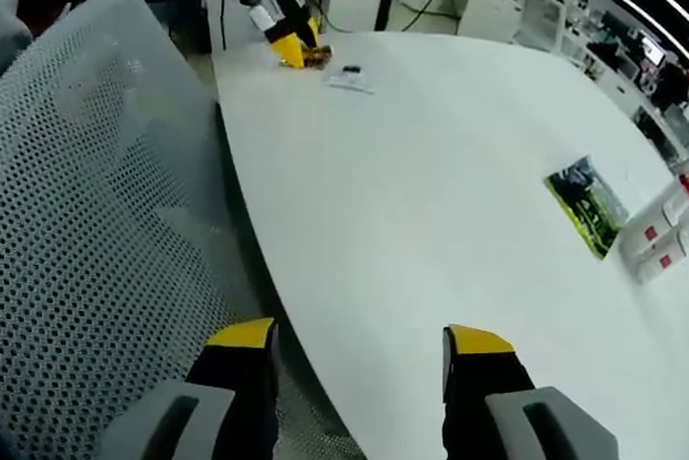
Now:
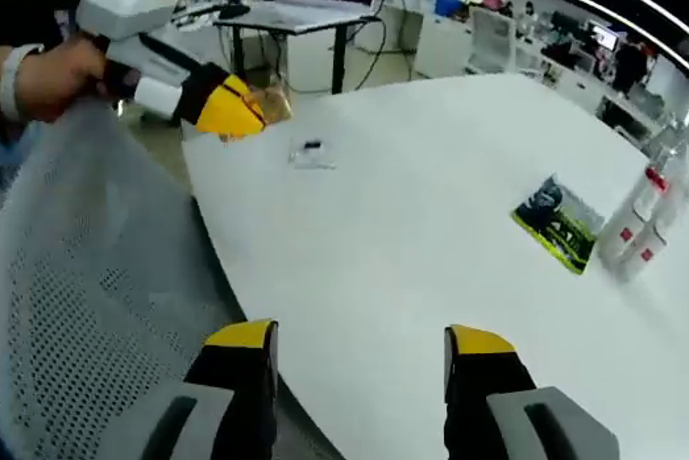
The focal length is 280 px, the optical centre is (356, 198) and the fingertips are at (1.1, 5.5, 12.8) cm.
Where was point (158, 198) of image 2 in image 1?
[182, 100]
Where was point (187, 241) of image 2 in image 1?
[206, 152]
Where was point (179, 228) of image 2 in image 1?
[200, 136]
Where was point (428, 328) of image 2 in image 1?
[442, 296]
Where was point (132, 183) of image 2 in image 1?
[155, 79]
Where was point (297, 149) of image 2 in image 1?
[334, 72]
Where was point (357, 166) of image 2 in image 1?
[396, 98]
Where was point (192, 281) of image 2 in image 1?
[206, 196]
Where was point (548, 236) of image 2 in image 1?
[577, 212]
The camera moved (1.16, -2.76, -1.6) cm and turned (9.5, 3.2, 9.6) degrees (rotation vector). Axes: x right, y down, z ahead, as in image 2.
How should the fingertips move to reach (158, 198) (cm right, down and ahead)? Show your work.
Same point in image 1: (182, 100)
Lens distortion: too large to triangulate
Depth ≈ 21.5 cm
Right of the camera ≈ -18.7 cm
Down from the camera ≈ 0.0 cm
Offset = (right, down, depth) - fingertips = (-18.7, 0.0, 21.5) - (1.1, 5.5, 12.8) = (-19.8, -5.5, 8.7) cm
Would closing now pinch that exact spot? no
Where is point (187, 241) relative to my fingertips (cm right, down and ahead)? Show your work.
Same point in image 1: (206, 152)
Lens distortion: too large to triangulate
Depth ≈ 22.5 cm
Right of the camera ≈ -15.8 cm
Down from the camera ≈ 4.1 cm
Offset = (right, down, depth) - fingertips = (-15.8, 4.1, 22.5) - (1.1, 5.5, 12.8) = (-16.9, -1.4, 9.7) cm
Would closing now pinch that exact spot? no
